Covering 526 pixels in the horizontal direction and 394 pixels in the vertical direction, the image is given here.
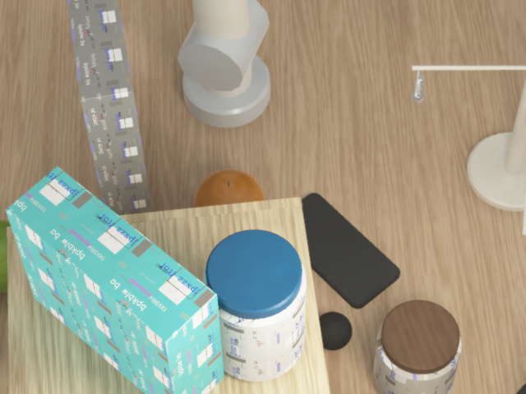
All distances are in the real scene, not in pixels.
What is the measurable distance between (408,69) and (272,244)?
61.2cm

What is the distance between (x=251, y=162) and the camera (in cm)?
163.0

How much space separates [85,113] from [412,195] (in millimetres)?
452

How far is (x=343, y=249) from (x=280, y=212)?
24.0 cm

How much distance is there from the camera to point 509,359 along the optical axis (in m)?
1.48

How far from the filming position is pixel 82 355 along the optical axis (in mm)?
1247

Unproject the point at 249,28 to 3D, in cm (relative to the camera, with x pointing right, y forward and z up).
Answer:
(-1.6, 157.2, 19.7)

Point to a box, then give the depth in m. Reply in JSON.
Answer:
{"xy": [117, 289], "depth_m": 1.103}

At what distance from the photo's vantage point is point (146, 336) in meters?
1.10

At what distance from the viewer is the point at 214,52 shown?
1.55 meters

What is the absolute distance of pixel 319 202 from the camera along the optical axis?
1.59m

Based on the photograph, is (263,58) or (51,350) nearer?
(51,350)

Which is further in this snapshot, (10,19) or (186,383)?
(10,19)

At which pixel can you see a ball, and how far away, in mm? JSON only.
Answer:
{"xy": [334, 330], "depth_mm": 1459}

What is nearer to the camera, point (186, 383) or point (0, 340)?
point (186, 383)

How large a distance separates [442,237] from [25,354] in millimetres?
545

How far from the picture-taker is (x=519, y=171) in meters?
1.59

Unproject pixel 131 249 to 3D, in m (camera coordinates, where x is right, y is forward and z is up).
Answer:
(-0.110, 1.124, -0.044)

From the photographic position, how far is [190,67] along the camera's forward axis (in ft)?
5.21
